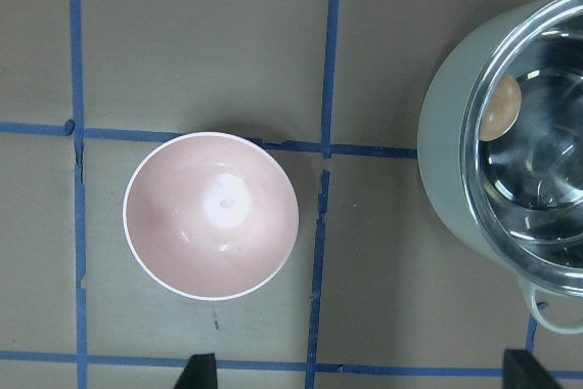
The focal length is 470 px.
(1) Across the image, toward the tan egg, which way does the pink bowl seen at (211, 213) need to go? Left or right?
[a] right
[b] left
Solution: a
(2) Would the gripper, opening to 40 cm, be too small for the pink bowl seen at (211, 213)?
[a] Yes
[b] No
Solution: b
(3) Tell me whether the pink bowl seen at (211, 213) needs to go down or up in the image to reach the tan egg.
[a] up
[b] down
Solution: a
